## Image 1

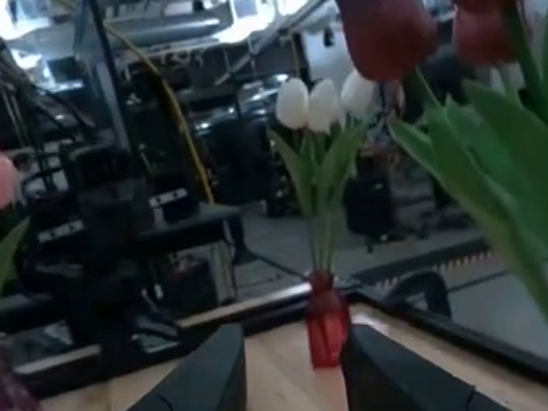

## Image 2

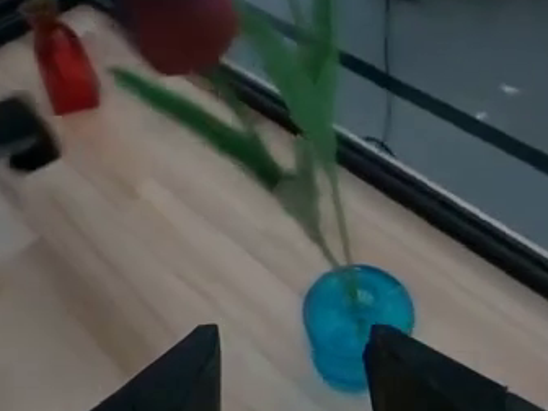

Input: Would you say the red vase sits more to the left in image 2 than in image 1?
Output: Yes
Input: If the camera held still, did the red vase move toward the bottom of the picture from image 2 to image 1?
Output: Yes
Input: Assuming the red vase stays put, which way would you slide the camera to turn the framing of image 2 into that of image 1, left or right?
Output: Left
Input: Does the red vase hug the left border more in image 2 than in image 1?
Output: Yes
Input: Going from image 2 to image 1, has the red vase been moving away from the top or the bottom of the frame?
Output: The top
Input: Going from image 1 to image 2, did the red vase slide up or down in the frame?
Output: Up
